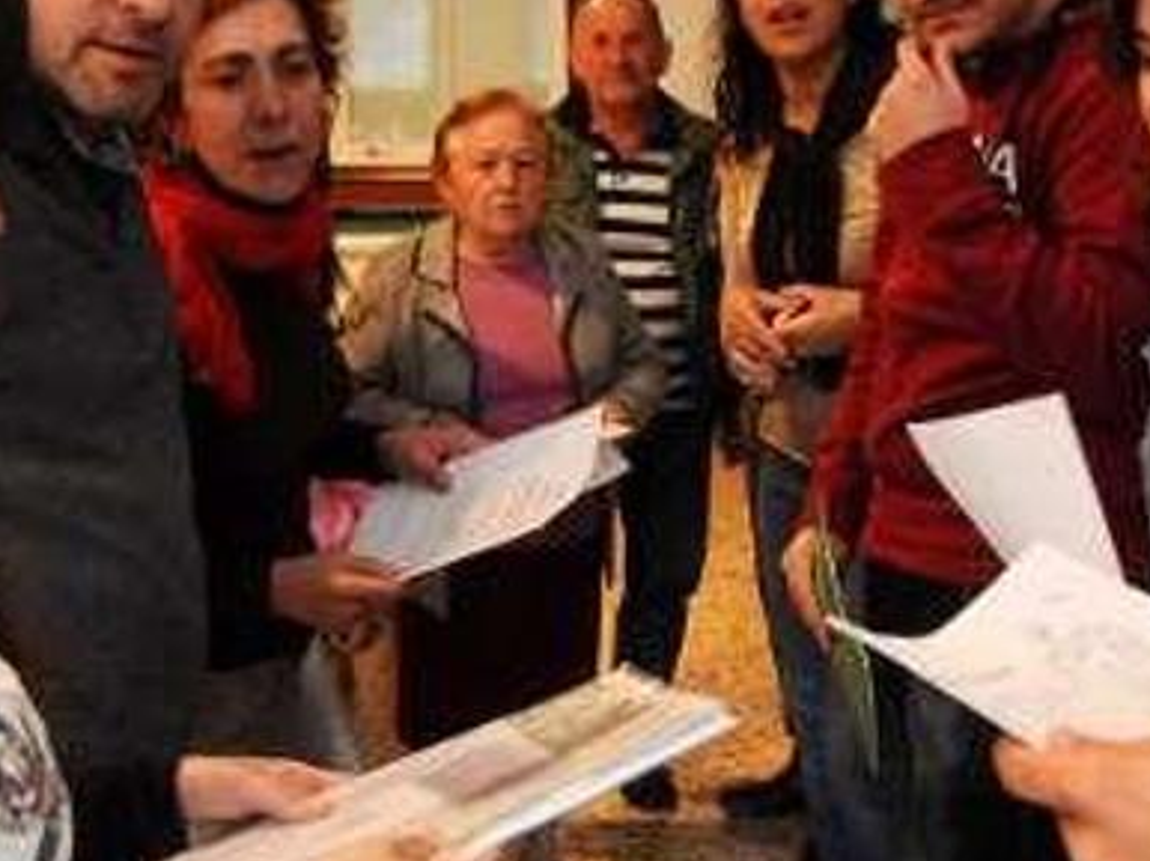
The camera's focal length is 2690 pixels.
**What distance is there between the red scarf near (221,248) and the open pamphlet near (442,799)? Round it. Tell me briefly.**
Roughly 1.1 m.

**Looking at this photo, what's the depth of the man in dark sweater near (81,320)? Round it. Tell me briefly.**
Approximately 2.0 m.

